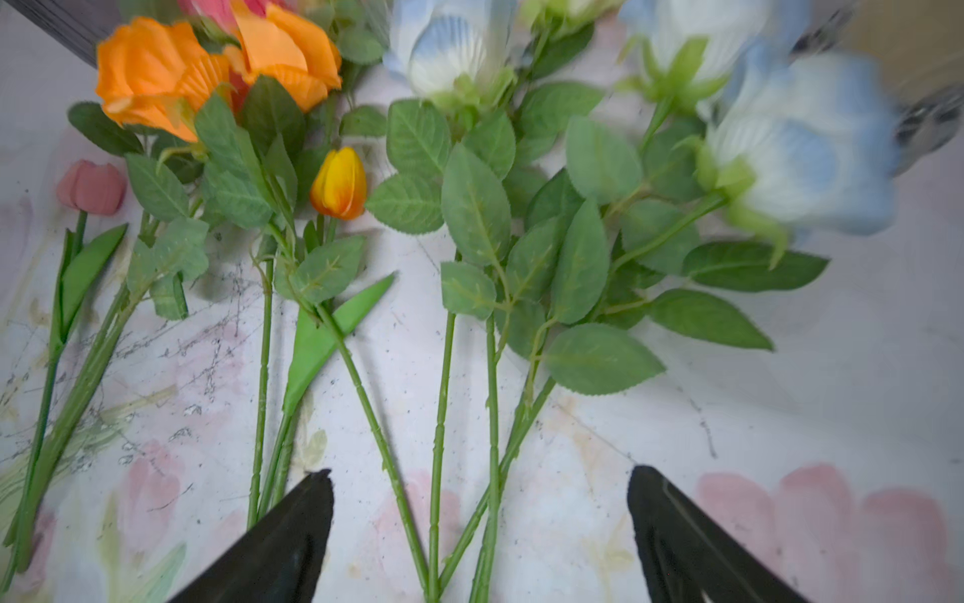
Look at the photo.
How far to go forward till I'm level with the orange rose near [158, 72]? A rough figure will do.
Still 16 centimeters.
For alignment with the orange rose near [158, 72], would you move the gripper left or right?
left
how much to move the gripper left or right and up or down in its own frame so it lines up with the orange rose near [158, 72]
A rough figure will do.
It's 19 centimeters to the left and 11 centimeters up in the gripper's frame.
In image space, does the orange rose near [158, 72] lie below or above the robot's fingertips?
In the photo, the orange rose near [158, 72] is above the robot's fingertips.
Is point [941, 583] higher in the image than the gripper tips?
No.
